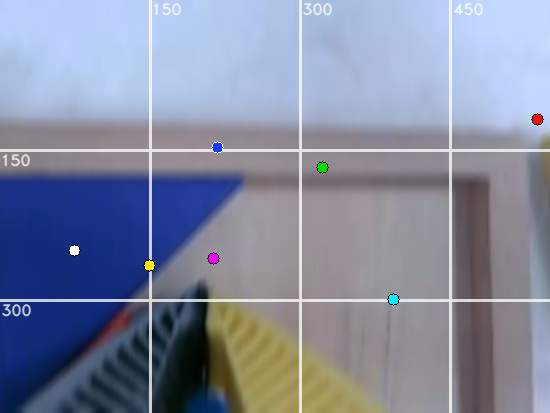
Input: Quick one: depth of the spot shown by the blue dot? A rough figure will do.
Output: About 0.12 m.
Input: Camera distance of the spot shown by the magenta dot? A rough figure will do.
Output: About 0.13 m from the camera.
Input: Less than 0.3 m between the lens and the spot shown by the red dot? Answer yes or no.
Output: Yes
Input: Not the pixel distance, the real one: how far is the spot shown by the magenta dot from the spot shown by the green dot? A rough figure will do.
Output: That's roughly 0.03 m.
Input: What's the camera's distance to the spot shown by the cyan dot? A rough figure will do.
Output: About 0.14 m.
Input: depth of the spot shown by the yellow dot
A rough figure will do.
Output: Around 0.12 m.
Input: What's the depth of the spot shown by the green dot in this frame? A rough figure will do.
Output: The depth is 0.13 m.
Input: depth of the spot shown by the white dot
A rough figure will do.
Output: The depth is 0.11 m.
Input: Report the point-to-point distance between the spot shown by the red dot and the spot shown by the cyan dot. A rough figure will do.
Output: My estimate is 0.06 m.
